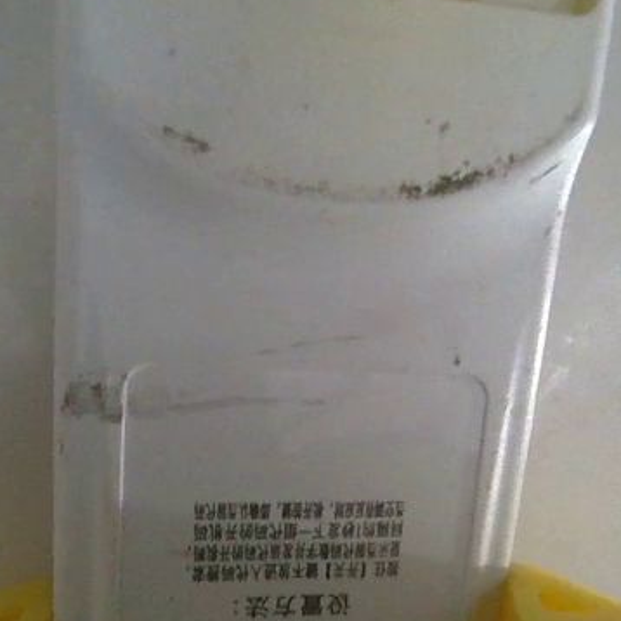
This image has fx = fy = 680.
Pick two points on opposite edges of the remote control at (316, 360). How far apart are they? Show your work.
Actual size ≈ 5.3 cm
Endpoints: (54, 360), (542, 360)
Apparent size = 542 - 54 = 488 px
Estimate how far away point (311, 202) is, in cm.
6.6
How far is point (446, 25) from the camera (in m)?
0.06
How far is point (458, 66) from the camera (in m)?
0.07
